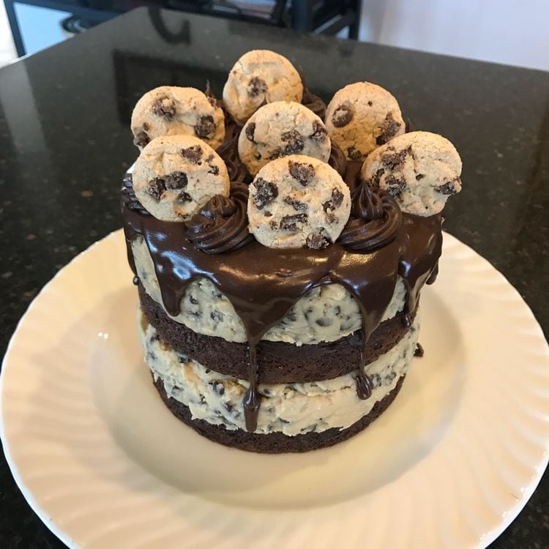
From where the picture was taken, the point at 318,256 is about 42.6 cm away.
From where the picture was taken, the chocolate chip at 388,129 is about 49.6 cm away.
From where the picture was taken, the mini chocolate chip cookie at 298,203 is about 42.5 cm away.
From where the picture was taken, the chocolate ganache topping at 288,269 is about 42.3 cm away.
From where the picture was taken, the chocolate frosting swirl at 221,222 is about 43.3 cm away.
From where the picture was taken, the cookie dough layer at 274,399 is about 47.6 cm away.
